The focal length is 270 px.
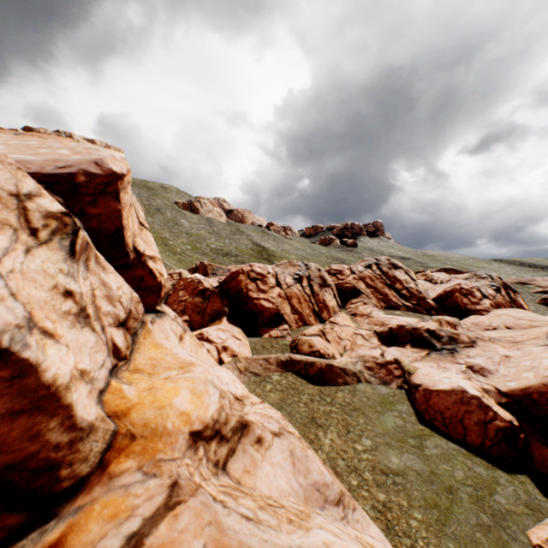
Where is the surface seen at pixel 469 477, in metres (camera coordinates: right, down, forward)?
(9.73, 10.12, 13.63)

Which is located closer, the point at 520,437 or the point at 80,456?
the point at 80,456

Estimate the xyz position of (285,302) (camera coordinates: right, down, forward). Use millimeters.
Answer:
(1258, 3123, 29828)

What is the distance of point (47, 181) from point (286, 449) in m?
13.2

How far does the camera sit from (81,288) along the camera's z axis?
876 centimetres

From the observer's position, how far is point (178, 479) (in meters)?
6.91

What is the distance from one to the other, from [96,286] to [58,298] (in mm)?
1681

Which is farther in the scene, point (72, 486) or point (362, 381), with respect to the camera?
point (362, 381)

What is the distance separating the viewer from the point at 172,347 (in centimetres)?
1179

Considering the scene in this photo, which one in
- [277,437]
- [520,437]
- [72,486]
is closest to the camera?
[72,486]

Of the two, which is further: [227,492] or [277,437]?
[277,437]

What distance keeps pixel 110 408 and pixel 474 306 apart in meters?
43.8

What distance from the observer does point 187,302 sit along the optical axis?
2864 cm

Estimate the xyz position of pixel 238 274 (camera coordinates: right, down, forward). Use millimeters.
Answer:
(-3889, 47, 29984)

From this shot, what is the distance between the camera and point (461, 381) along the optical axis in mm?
17641

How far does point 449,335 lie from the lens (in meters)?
25.5

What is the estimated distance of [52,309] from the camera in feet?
23.7

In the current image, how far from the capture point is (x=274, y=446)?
31.6ft

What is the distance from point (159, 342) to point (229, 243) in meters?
55.6

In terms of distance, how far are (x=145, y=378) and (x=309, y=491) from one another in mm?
6686

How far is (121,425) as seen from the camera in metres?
7.38

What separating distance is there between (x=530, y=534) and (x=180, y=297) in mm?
28442

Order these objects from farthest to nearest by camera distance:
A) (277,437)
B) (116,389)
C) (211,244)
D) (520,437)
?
(211,244) → (520,437) → (277,437) → (116,389)
